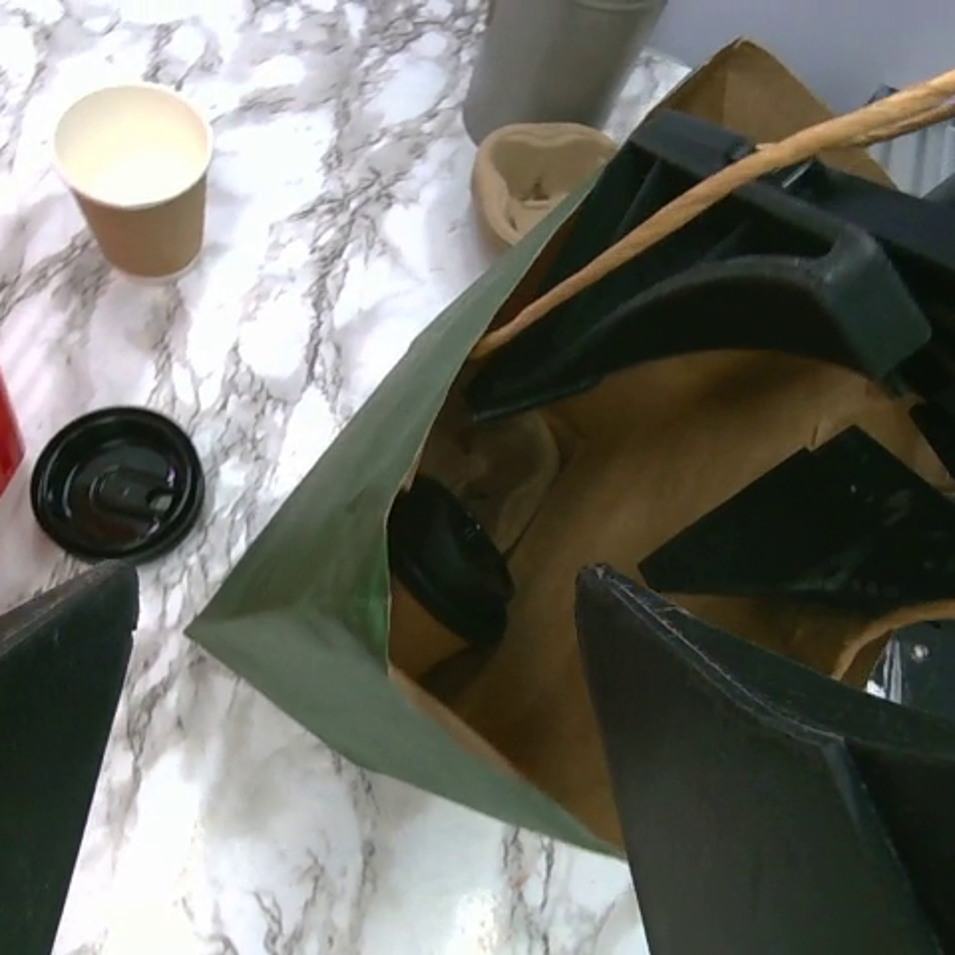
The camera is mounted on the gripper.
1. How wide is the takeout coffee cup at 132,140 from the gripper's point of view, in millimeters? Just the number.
75
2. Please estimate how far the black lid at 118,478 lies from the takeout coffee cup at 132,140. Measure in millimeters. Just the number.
193
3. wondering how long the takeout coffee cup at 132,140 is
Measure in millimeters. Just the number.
107
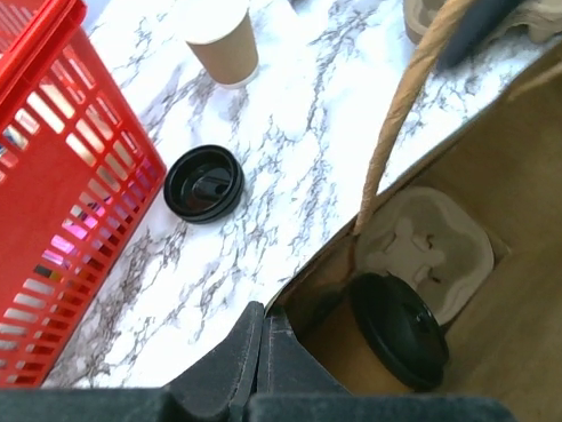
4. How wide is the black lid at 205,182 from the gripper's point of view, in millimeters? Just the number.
90
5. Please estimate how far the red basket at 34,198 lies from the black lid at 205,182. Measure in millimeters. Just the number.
181
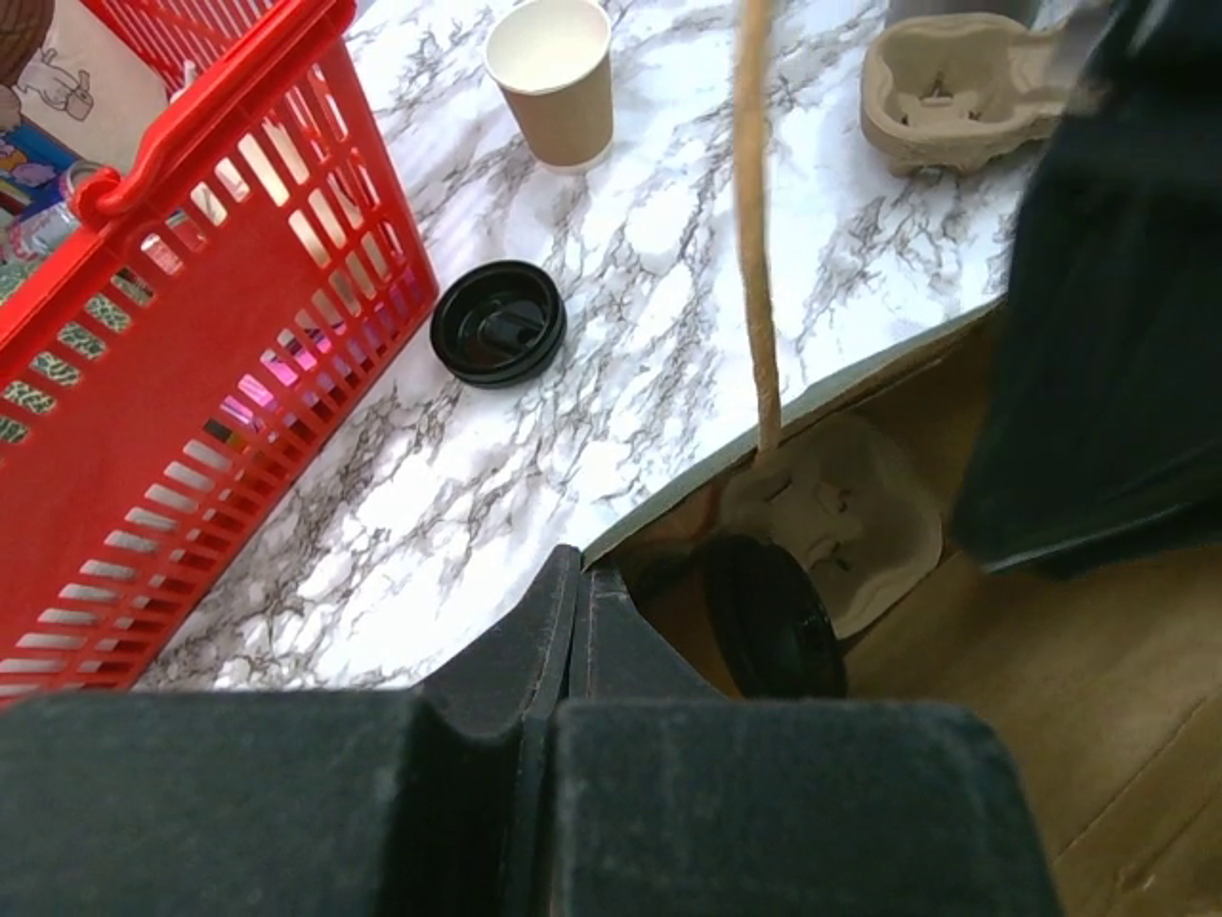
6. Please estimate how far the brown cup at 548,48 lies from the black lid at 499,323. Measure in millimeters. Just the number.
191
